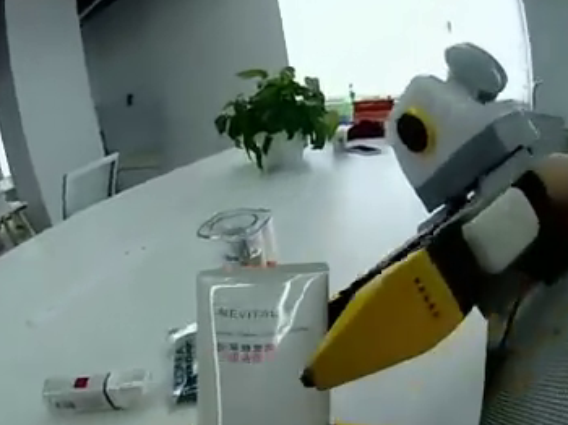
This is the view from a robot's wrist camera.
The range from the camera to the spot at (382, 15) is 207.3 centimetres.
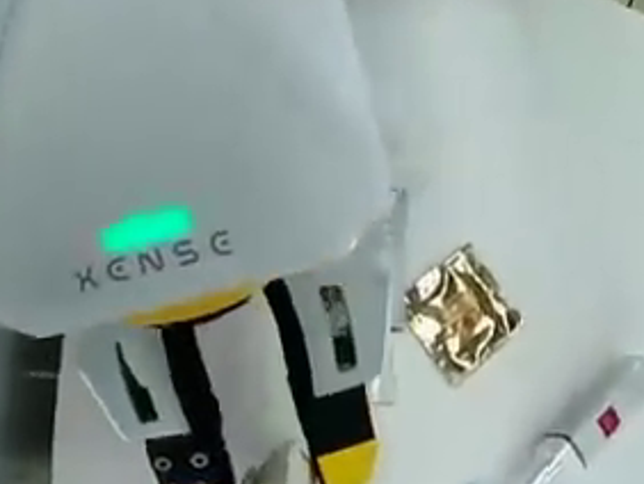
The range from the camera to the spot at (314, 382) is 13.9 centimetres.
